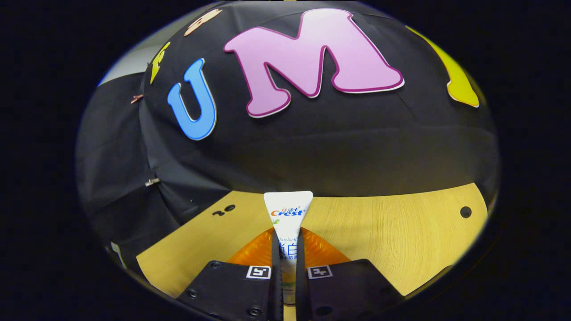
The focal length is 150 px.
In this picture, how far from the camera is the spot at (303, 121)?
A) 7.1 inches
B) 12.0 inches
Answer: B
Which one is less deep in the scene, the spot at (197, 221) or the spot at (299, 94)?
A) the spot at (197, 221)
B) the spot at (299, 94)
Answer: B
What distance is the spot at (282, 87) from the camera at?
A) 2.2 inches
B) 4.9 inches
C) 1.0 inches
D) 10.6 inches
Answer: D
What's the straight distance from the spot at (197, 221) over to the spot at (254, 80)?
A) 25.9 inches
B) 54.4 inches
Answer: A
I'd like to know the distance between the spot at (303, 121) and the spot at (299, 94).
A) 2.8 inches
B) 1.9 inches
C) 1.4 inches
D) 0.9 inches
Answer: A
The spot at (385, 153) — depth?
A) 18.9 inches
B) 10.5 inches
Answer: B
